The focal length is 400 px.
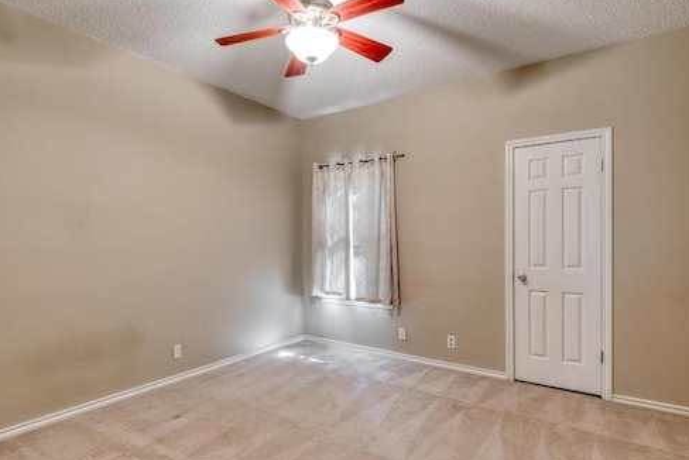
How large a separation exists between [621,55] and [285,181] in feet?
10.4

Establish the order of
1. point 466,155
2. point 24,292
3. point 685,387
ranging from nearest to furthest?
point 24,292 → point 685,387 → point 466,155

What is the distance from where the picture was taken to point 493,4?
268 centimetres

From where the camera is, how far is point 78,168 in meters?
2.78

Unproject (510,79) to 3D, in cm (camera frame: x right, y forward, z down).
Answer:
(141, 367, -129)

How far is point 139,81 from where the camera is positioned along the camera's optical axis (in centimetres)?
318

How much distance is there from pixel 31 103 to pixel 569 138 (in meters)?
3.94

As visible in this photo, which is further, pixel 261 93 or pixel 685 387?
pixel 261 93

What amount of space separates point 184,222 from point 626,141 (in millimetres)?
3570

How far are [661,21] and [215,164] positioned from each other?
355 cm

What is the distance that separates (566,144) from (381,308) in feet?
7.29

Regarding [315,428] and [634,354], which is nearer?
[315,428]

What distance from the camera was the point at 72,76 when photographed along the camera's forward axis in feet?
9.06

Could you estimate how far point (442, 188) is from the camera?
13.0ft

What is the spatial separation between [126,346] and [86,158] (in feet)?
4.81

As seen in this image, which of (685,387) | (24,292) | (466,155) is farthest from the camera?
(466,155)

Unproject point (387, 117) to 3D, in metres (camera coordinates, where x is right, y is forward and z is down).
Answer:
(0.43, 4.29, -1.16)

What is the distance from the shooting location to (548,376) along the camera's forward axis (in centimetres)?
342

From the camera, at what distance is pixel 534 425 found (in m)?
2.71

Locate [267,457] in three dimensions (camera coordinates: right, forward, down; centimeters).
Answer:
(-45, 221, 131)

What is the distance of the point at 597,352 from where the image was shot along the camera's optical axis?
324 centimetres

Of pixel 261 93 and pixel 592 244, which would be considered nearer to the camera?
pixel 592 244

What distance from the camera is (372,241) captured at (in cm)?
429
